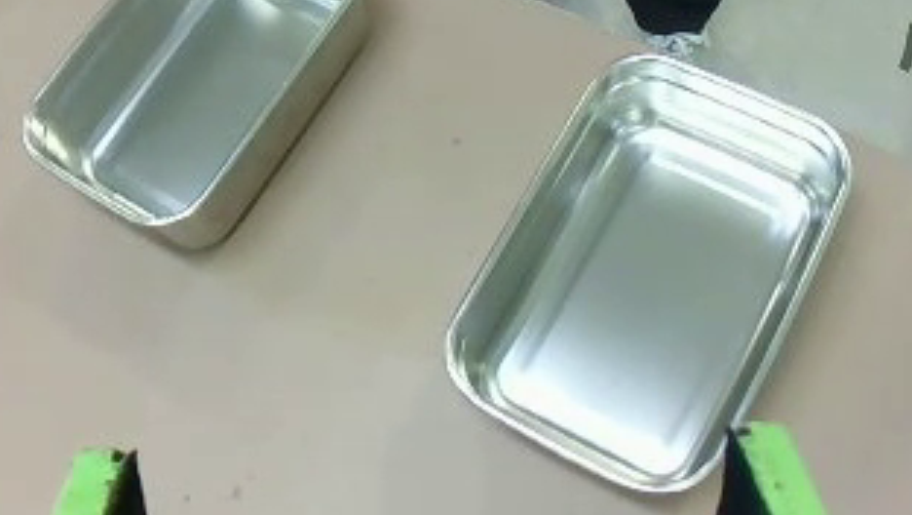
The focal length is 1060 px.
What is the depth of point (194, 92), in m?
0.601
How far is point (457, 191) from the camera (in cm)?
53.7
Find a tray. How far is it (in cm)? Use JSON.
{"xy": [621, 326], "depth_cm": 49.0}
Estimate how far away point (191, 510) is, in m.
0.495
